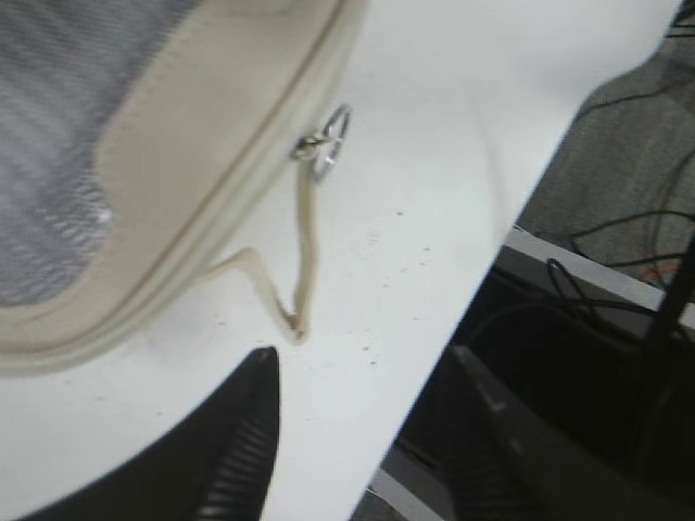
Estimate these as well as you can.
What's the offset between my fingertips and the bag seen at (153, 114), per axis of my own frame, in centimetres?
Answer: 5.0 to the left, 5.5 up and 3.3 forward
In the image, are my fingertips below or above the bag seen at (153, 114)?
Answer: below
